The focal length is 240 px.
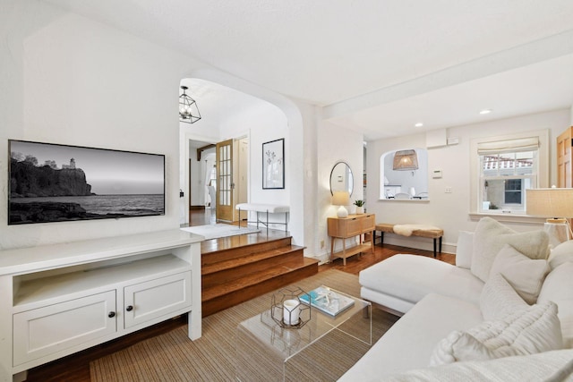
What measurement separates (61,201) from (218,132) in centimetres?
458

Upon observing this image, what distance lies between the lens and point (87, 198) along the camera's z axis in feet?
6.56

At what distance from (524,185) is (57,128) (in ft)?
20.5

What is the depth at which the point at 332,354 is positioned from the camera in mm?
1888

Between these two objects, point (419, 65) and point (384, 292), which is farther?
point (419, 65)

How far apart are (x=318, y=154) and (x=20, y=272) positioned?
3.56 m

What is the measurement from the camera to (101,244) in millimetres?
1845

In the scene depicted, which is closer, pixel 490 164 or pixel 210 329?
pixel 210 329

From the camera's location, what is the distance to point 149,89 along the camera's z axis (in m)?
2.34

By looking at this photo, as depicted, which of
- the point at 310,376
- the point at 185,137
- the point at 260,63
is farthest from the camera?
the point at 185,137

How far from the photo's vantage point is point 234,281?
9.52 feet

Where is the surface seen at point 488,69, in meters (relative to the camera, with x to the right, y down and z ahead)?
(2.16, -1.30, 2.59)

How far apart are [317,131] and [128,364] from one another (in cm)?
367

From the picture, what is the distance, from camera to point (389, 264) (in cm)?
243

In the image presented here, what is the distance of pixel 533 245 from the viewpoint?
174 centimetres

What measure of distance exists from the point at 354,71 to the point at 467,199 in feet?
11.2

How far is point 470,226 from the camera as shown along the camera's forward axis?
4.50 metres

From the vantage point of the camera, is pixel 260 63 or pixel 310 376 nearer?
pixel 310 376

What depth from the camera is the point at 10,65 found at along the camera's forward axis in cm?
174

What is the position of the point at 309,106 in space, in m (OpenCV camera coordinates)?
(0.38, -1.40, 4.02)

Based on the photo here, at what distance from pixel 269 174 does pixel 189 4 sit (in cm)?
332

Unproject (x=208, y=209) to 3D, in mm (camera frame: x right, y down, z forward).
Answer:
(-2948, 707, 9109)

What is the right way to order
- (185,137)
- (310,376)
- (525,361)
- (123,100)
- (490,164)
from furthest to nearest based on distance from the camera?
(185,137) > (490,164) > (123,100) > (310,376) > (525,361)
